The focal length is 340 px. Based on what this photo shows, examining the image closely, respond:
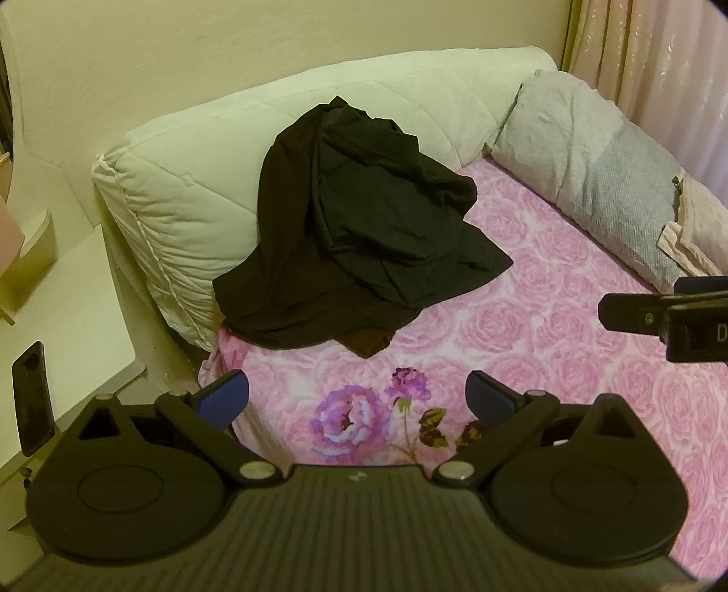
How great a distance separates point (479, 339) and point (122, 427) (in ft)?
1.456

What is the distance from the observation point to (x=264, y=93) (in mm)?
432

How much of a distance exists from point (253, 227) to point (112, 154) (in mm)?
237

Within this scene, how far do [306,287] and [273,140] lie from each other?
0.696 ft

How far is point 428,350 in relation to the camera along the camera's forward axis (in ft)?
1.428

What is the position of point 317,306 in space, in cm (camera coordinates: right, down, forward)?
(-5.6, 1.7, 45.1)

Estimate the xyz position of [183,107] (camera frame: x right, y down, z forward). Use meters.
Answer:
(-0.272, -0.286, 0.415)

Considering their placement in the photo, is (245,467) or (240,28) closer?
(245,467)

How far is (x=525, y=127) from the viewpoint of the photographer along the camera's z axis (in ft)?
2.186

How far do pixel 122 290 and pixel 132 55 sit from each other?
35.1 cm

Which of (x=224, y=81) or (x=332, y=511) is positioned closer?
(x=332, y=511)

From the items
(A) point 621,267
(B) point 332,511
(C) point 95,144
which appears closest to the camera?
(B) point 332,511

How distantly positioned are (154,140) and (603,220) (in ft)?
2.645

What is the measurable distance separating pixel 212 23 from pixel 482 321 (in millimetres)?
606

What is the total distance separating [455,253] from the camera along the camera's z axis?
0.518m

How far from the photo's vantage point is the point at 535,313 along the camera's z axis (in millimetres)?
477

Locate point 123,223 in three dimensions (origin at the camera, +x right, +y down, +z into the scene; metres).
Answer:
(-0.353, -0.103, 0.411)

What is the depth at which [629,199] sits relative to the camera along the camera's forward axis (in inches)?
21.05

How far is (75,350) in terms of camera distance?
31.2 centimetres

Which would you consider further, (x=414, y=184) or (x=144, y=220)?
(x=414, y=184)

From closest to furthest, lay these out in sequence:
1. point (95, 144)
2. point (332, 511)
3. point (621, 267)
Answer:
point (332, 511)
point (95, 144)
point (621, 267)

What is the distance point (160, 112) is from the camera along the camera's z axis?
39.7 centimetres

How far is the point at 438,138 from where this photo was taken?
0.636 m
